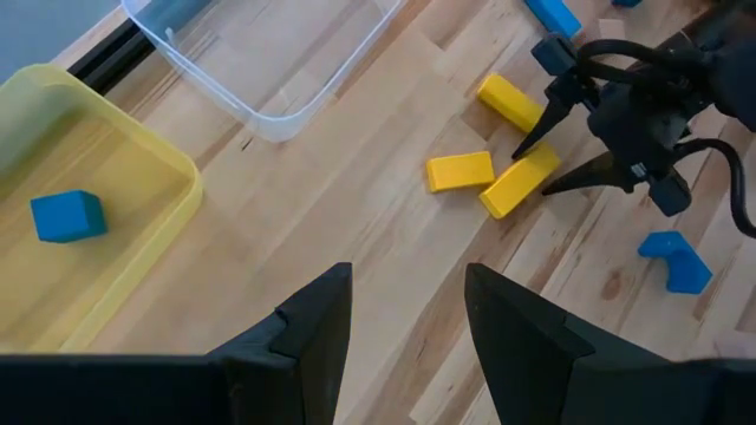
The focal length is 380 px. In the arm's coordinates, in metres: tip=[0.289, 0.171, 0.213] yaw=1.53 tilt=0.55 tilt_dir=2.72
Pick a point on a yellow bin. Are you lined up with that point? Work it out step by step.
Yellow bin: at (130, 177)
Where the gripper would land: (335, 279)
Gap right in the picture ≈ -0.162 m
Gap up in the picture ≈ 0.079 m
Picture right, in the arm's axes = (cos(yaw), sin(yaw)) = (cos(1.53), sin(1.53)) = (0.041, 0.999)
Picture up, in the arm's axes = (-sin(yaw), cos(yaw)) = (-0.999, 0.041)
Move = gap right × picture right + gap up × picture up = -0.162 × (0.041, 0.999) + 0.079 × (-0.999, 0.041) = (-0.086, -0.159) m
New position = tip + move = (0.289, 0.171) + (-0.086, -0.159) = (0.203, 0.012) m
Distance to move = √((-0.086)² + (-0.159)²) = 0.181 m
Lined up (within 0.02 m)? 0.181 ≥ 0.02, so no
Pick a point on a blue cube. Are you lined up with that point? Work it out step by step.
Blue cube: at (67, 216)
Where the gripper would land: (335, 279)
Gap right in the picture ≈ -0.186 m
Gap up in the picture ≈ 0.042 m
Picture right, in the arm's axes = (cos(yaw), sin(yaw)) = (cos(1.53), sin(1.53)) = (0.041, 0.999)
Picture up, in the arm's axes = (-sin(yaw), cos(yaw)) = (-0.999, 0.041)
Move = gap right × picture right + gap up × picture up = -0.186 × (0.041, 0.999) + 0.042 × (-0.999, 0.041) = (-0.050, -0.184) m
New position = tip + move = (0.289, 0.171) + (-0.050, -0.184) = (0.239, -0.013) m
Distance to move = √((-0.050)² + (-0.184)²) = 0.191 m
Lined up (within 0.02 m)? 0.191 ≥ 0.02, so no
